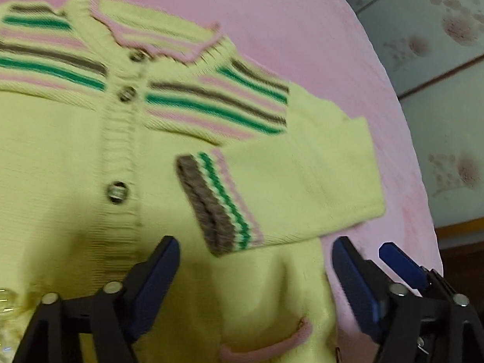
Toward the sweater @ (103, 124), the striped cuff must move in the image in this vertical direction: up.
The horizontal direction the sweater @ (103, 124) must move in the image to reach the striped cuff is right.
